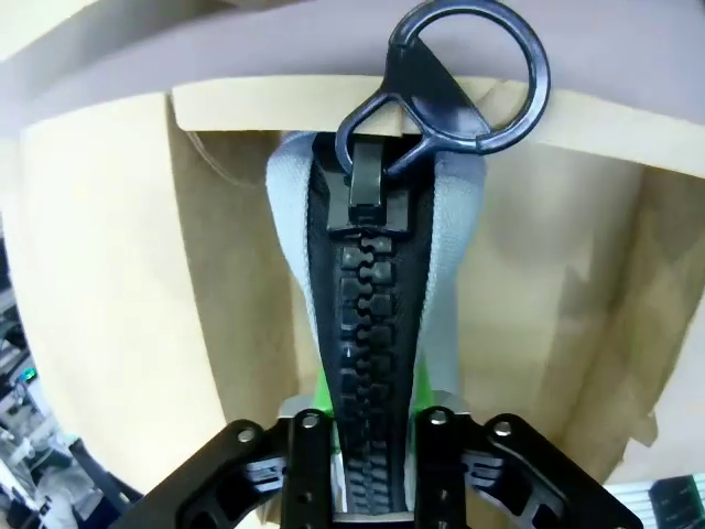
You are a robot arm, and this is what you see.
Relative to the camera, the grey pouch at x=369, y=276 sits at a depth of 3.8 in.
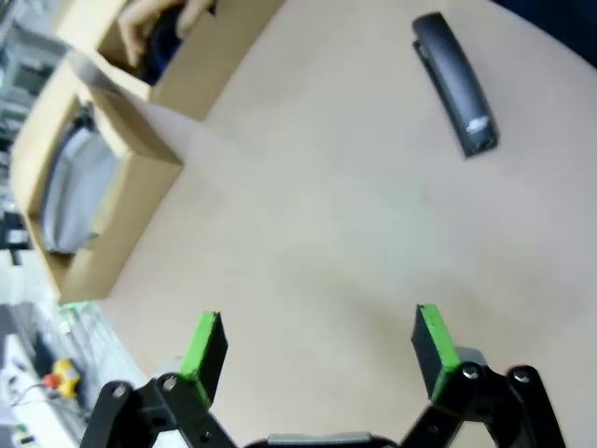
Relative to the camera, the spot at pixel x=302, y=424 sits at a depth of 12.2 in.
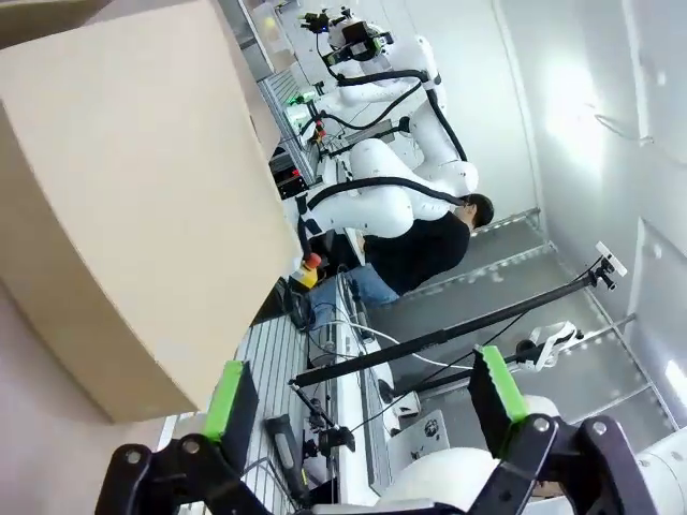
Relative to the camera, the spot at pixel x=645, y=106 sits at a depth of 69.6 in.
